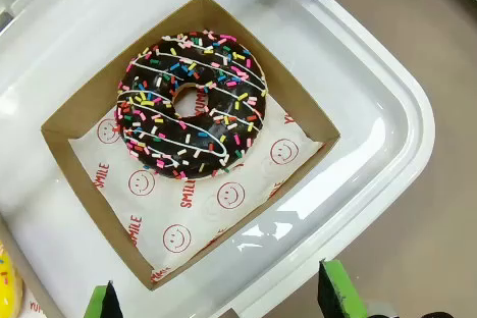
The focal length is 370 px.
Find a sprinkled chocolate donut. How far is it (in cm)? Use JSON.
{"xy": [194, 147], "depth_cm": 20.4}
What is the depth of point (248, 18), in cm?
24.5
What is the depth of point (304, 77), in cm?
23.3
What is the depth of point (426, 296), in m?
0.212
